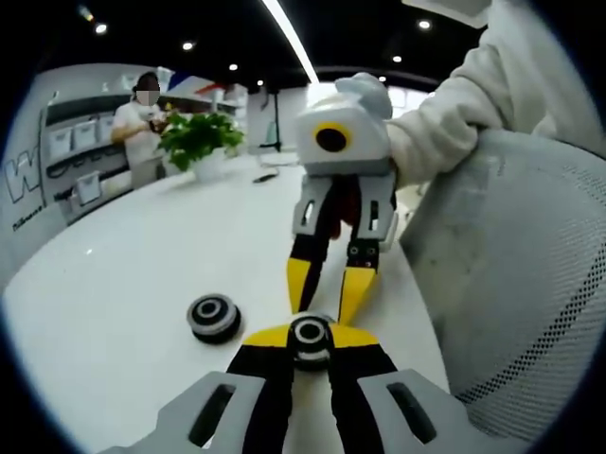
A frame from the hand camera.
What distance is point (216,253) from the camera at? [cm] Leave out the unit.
24.6
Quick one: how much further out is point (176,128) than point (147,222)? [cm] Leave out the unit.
22.4
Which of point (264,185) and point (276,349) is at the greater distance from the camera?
point (264,185)
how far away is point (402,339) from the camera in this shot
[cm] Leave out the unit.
12.7
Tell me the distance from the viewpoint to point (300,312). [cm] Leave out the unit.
14.7
